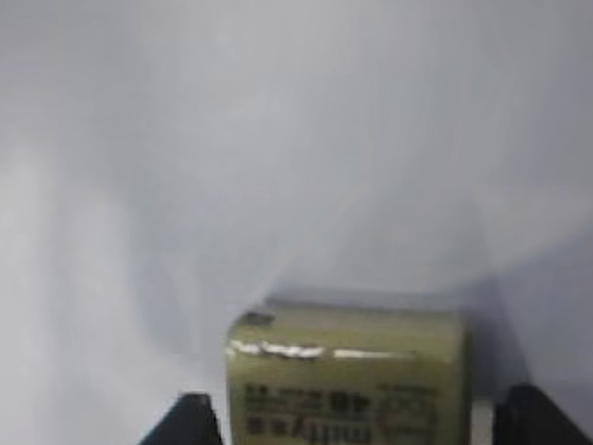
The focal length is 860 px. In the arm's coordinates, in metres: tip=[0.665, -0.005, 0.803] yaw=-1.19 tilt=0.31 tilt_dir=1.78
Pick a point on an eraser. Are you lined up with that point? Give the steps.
Eraser: pixel (348, 398)
Spot straight below the gripper: (354, 416)
Offset right in the image ≈ 0.002 m
Offset up in the image ≈ 0.011 m
Image right, in the arm's axes = (cos(yaw), sin(yaw)) = (cos(-1.19), sin(-1.19)) = (0.372, -0.928)
Image up, in the arm's axes = (-sin(yaw), cos(yaw)) = (0.928, 0.372)
Move = offset right * image right + offset up * image up = 0.002 * (0.372, -0.928) + 0.011 * (0.928, 0.372) = (0.011, 0.002) m
New position = tip + move = (0.665, -0.005) + (0.011, 0.002) = (0.676, -0.003) m
Distance to move = sqrt(0.011^2 + 0.002^2) = 0.011 m
Lined up (within 0.02 m)? 0.011 < 0.02, so yes
